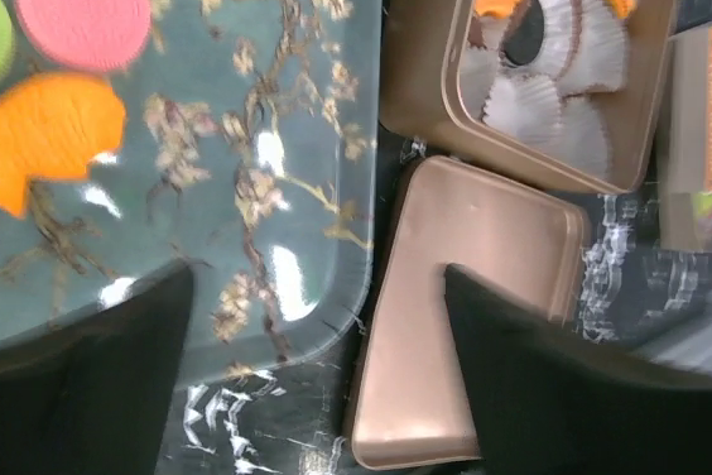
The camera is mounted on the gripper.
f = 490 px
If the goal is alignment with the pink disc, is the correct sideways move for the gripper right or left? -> Left.
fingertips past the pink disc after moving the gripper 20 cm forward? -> Yes.
